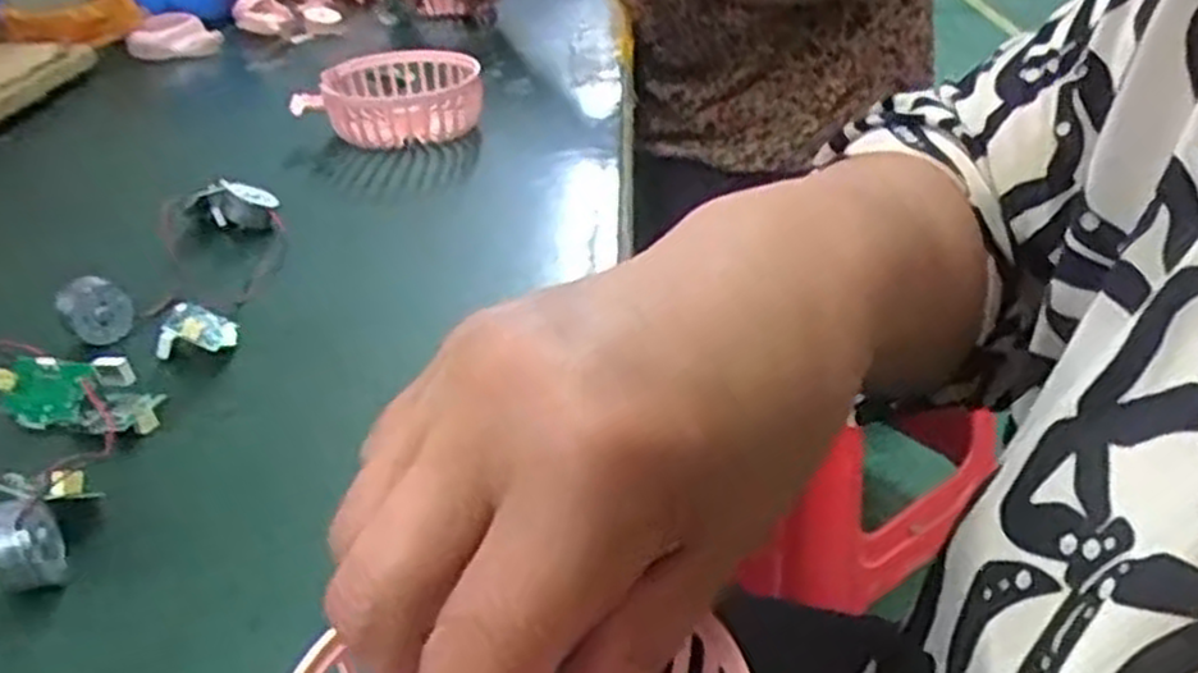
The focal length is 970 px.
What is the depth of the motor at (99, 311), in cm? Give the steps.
Edge pixels: (54, 307), (135, 307)
Actual span ≈ 3.0 cm
Span in the image = 135 - 54 = 81 px
Depth = focal length × actual span / span in the image = 970 × 3.0 / 81 = 35.9 cm
